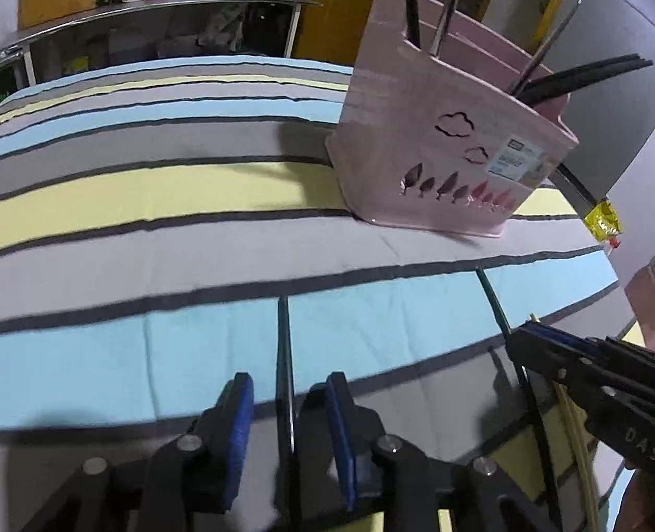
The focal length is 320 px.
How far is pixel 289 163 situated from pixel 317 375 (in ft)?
0.463

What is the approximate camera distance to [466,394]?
0.462 ft

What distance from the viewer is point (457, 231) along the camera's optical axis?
0.216m

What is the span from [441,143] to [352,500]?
16.7 cm

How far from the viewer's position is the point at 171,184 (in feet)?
0.549

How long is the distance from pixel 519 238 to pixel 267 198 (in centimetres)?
21.3

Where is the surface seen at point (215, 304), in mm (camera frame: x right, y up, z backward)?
(-48, -16, -131)

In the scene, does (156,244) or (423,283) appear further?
(423,283)

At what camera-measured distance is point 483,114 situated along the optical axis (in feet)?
0.467

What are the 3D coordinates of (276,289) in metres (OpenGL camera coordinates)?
(-0.023, -0.011, -0.145)

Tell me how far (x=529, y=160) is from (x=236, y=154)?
0.195 meters

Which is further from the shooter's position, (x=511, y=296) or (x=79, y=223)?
(x=511, y=296)

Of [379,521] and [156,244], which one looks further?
[156,244]

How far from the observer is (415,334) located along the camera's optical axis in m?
0.152

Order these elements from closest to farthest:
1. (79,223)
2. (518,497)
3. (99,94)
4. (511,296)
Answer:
(518,497) → (79,223) → (511,296) → (99,94)

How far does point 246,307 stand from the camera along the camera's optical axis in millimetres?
135

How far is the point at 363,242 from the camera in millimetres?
180

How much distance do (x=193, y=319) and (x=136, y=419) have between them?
0.159 feet

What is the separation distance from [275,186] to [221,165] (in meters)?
0.039

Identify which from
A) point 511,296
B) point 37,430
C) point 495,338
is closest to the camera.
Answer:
point 37,430

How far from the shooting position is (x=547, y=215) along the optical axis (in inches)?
11.69

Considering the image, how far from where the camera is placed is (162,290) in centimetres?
12.7

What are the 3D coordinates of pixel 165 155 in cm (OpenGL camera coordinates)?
(-10.3, 7.6, -18.2)
